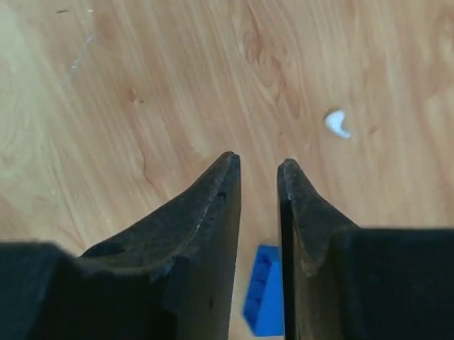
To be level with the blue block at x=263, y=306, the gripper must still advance 1.2 inches.
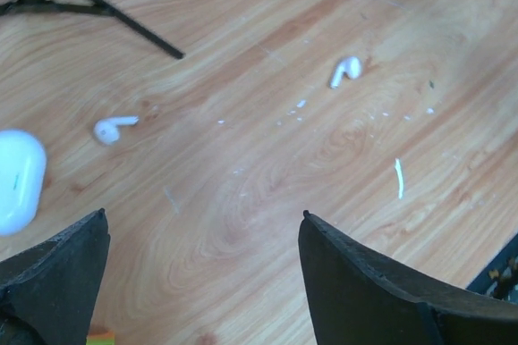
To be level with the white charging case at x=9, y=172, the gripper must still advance 2.7 inches.
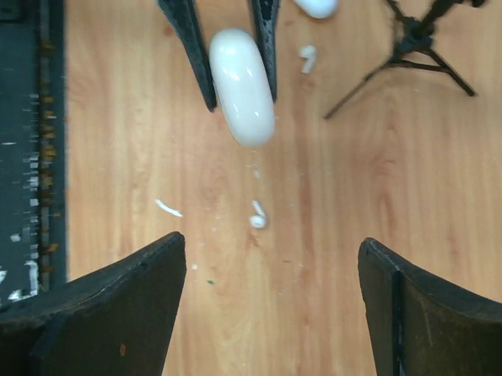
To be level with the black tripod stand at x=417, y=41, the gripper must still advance 11.0 inches.
